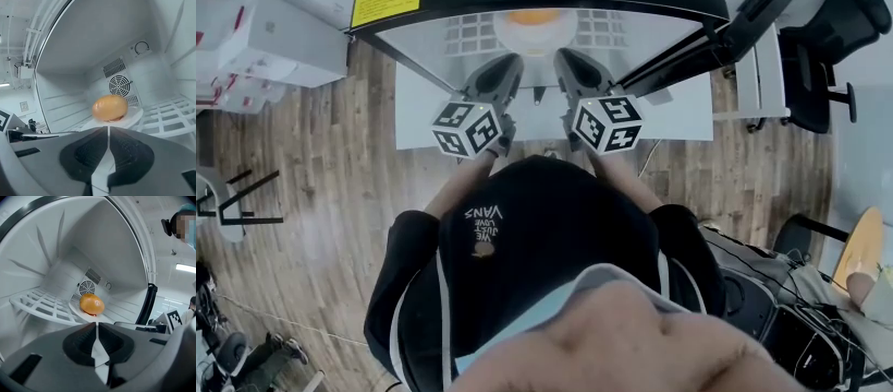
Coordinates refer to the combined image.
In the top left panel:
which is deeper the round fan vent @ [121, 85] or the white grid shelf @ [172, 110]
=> I think the round fan vent.
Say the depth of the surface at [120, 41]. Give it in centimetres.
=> Estimated at 19.9 centimetres.
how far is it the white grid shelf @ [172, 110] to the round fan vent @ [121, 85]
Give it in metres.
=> Straight line: 0.183 metres.
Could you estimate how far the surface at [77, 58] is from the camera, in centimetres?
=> Depth: 24.6 centimetres.
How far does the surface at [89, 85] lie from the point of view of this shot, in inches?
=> Its depth is about 14.6 inches.
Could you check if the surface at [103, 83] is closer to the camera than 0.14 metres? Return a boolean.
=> false
